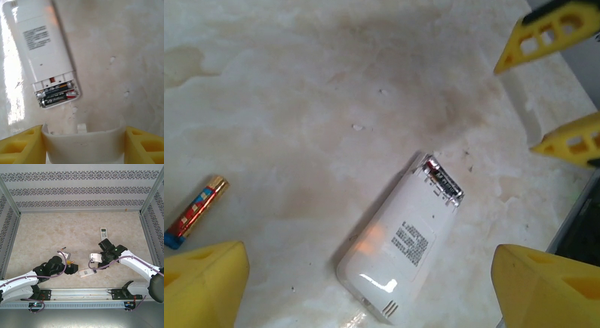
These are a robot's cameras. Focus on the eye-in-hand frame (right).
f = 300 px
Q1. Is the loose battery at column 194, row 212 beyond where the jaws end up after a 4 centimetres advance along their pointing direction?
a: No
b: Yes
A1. b

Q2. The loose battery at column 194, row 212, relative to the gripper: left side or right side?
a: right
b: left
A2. b

